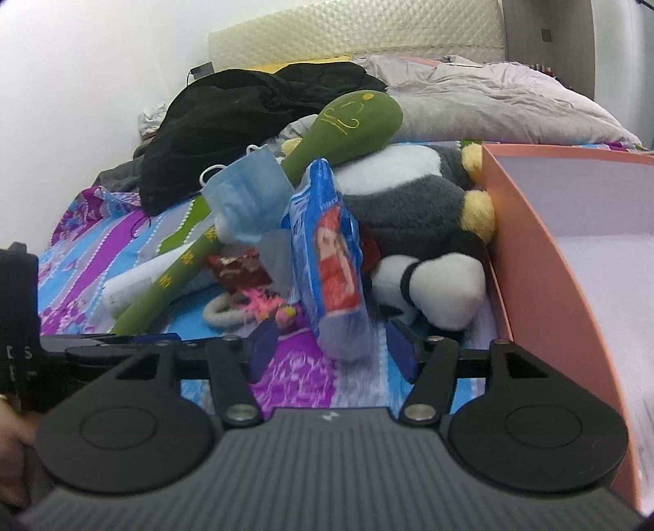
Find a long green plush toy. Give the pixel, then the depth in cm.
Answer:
[352, 123], 29.8 cm

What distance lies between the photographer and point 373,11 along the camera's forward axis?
132.1cm

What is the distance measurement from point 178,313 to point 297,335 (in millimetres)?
153

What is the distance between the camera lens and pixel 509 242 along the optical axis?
20.2 centimetres

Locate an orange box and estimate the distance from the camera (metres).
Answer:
[544, 262], 0.142 metres

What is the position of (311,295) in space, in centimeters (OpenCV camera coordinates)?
(-1.3, 2.9, 19.9)

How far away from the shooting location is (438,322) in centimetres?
21.5

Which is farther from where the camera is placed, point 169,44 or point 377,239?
point 169,44

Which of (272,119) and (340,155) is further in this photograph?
(272,119)

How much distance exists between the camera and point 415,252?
9.91 inches

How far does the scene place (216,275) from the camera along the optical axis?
29.0cm

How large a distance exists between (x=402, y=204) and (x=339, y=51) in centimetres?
166.5

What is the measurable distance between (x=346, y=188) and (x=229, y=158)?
340 millimetres

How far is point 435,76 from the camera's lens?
2.775ft

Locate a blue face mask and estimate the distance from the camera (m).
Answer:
[249,196], 0.290 m

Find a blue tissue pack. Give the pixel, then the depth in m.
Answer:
(331,262), 0.197 m

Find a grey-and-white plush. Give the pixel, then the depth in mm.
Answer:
(413, 204), 251 mm

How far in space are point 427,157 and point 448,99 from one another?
295 millimetres

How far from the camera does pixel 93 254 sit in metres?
0.470

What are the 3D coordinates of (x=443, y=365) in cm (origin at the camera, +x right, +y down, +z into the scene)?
(3.1, 3.1, 7.5)

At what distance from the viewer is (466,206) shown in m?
0.240

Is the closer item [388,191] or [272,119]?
[388,191]

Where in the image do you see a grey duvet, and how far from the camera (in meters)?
(491,102), 0.485 meters
